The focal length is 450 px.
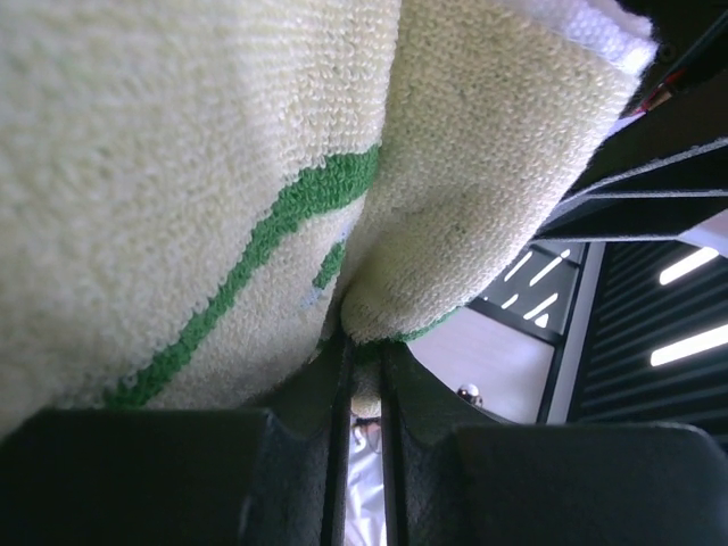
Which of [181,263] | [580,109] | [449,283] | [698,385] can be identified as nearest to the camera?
[181,263]

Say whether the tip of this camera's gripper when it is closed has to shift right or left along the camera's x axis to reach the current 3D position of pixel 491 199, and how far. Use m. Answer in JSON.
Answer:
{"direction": "right", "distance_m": 0.028}

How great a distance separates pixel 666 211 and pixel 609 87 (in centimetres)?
7.3

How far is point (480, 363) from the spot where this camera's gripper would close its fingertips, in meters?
4.209

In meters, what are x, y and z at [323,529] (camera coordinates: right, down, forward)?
(-0.007, 0.039, 0.068)

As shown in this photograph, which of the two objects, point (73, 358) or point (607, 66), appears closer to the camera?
point (73, 358)

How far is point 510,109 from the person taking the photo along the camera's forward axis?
0.086 meters

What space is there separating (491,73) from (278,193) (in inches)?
1.80

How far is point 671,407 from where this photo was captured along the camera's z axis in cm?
281.1

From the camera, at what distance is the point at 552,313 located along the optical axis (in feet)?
14.839

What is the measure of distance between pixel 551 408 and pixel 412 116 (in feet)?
14.039

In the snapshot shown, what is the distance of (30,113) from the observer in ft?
0.125

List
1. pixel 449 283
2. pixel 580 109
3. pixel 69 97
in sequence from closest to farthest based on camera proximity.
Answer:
pixel 69 97 → pixel 580 109 → pixel 449 283

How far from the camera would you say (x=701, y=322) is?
2818 millimetres

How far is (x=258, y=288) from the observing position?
0.085 meters

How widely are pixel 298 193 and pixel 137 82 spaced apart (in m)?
0.039

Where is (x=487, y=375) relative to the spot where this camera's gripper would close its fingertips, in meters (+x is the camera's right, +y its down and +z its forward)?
(1.067, 0.897, 3.932)

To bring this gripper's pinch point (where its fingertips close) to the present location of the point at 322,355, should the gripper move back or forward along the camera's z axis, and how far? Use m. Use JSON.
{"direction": "back", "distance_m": 0.034}

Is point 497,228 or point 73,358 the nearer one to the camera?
point 73,358

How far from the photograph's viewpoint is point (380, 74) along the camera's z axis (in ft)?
0.263

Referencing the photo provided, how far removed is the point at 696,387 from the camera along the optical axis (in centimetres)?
267.1

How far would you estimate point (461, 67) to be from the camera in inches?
3.22

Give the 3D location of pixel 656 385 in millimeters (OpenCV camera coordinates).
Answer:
(1967, 750, 3027)

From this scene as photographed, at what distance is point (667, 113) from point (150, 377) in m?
0.112

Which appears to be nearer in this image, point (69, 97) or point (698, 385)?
point (69, 97)

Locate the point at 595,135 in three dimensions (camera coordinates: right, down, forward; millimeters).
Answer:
(45, -28, 88)

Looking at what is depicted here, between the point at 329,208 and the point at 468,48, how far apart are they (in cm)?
4.0
